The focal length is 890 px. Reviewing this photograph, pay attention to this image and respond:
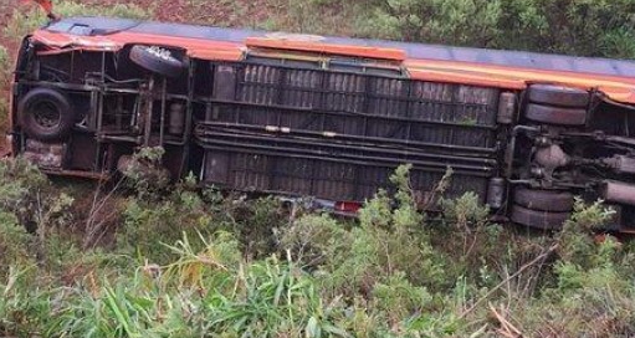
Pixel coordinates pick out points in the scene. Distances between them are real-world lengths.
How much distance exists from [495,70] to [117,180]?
13.3ft

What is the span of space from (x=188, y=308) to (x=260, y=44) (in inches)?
183

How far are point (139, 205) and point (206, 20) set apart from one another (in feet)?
23.8

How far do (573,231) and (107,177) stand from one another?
4605 mm

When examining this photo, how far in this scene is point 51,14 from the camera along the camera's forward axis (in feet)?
33.4

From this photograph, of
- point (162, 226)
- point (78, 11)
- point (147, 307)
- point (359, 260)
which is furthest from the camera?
point (78, 11)

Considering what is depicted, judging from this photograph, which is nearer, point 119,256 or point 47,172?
point 119,256

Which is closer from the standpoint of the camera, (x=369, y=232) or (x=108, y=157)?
(x=369, y=232)

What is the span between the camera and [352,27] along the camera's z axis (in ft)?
42.0

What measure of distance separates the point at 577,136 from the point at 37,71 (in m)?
5.52

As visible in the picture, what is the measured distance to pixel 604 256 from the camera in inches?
295

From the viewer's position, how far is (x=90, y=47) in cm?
897

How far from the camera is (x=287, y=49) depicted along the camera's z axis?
8.92m

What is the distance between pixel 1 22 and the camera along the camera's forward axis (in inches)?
586

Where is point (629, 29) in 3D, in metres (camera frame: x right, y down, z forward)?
(4.56, -2.05, 13.06)

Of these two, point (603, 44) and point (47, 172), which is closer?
point (47, 172)

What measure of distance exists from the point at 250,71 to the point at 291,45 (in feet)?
1.67

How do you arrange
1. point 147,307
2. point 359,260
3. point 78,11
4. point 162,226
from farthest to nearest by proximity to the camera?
1. point 78,11
2. point 162,226
3. point 359,260
4. point 147,307

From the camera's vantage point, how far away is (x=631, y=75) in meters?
9.51

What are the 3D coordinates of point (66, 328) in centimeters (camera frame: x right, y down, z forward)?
(-138, 88, 491)

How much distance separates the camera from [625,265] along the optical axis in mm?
7772

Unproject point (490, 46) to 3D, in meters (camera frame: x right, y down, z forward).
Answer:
(2.41, -1.71, 12.41)

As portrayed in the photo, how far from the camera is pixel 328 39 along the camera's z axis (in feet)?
31.9
